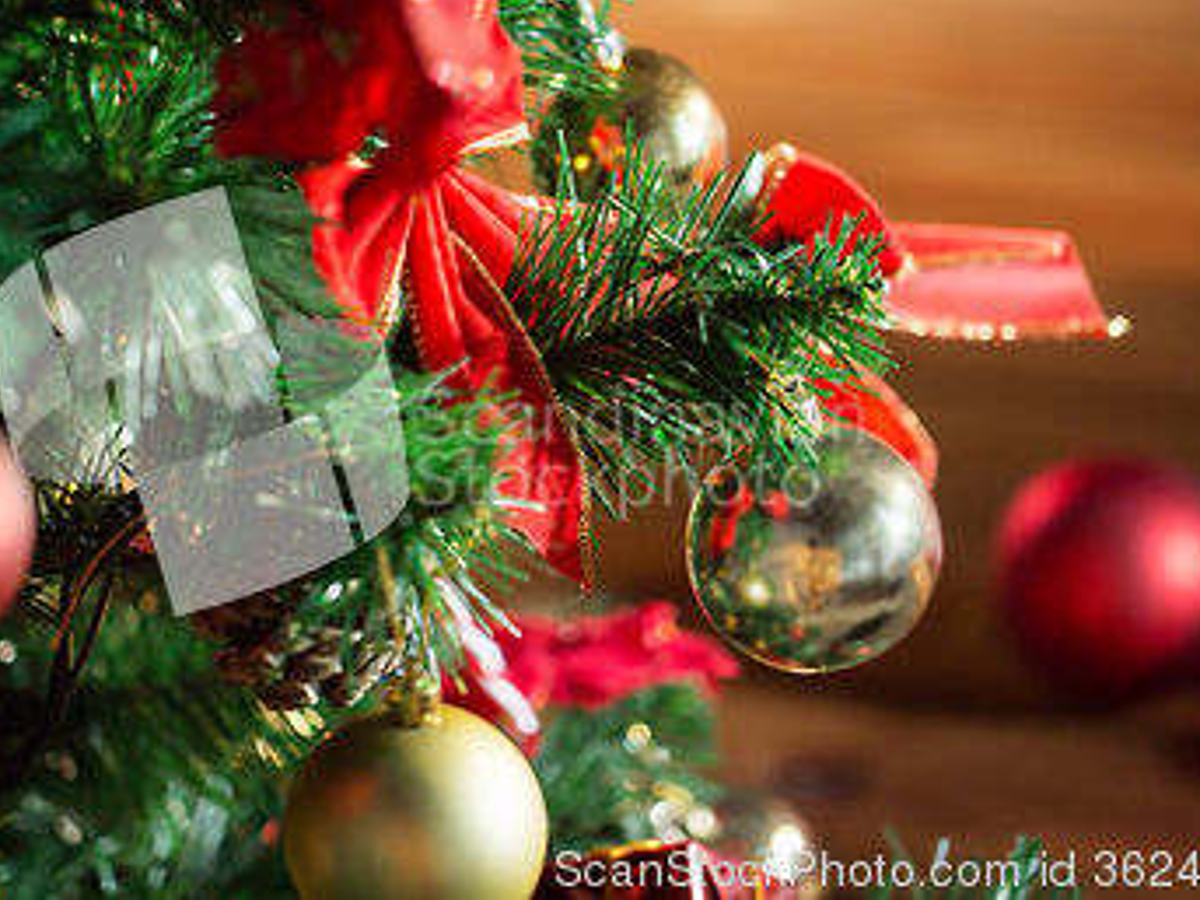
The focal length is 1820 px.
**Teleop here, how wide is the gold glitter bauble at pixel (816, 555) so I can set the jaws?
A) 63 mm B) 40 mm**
A

